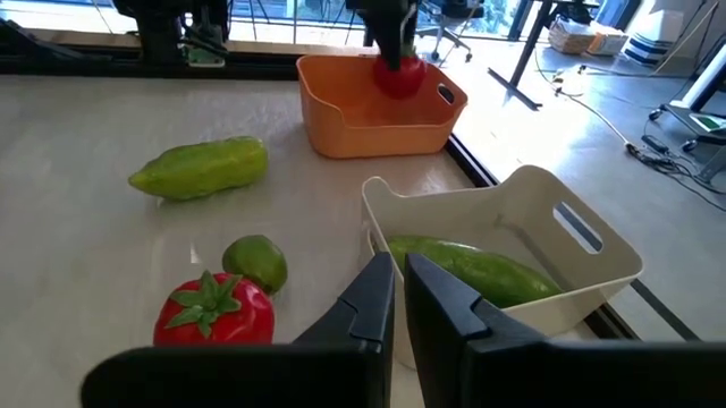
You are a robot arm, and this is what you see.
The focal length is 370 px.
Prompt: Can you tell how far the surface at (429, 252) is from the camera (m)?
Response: 0.305 m

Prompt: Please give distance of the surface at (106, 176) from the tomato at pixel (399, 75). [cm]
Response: 35.4 cm

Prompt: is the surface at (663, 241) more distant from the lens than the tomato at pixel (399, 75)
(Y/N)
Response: Y

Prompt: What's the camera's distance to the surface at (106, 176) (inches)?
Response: 14.5 in

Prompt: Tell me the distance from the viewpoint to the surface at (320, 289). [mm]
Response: 308 mm

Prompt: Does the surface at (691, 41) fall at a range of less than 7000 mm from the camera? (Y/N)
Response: Y

